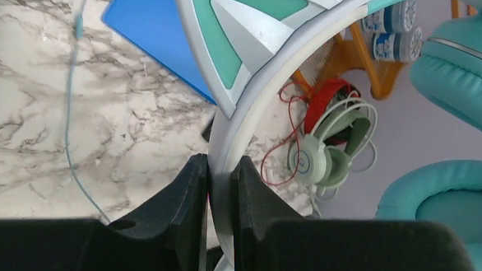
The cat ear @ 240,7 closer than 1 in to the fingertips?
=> no
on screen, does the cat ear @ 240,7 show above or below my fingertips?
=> above
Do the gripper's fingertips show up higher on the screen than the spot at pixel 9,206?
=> yes
